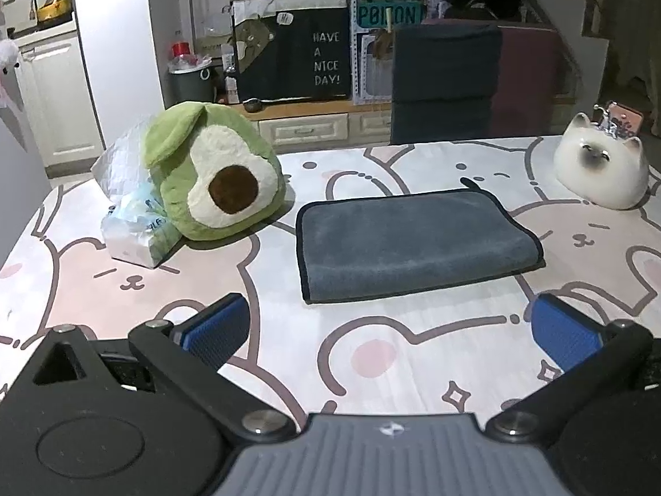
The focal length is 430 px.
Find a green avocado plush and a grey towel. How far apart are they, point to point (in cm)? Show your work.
Green avocado plush: pixel (215, 181), depth ≈ 52.4 cm
Grey towel: pixel (415, 244), depth ≈ 54.7 cm
Gap across the image ≈ 27.2 cm
Depth gap = 54.7 - 52.4 = 2.3 cm
Distance = sqrt(gap across the image^2 + depth gap^2) = sqrt(27.2^2 + 2.3^2) = 27.3 cm
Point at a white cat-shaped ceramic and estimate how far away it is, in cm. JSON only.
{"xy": [604, 170], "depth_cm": 62.2}
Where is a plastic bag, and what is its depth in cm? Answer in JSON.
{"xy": [132, 221], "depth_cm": 47.3}
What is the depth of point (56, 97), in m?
1.821
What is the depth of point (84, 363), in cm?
6.9
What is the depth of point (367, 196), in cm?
65.5
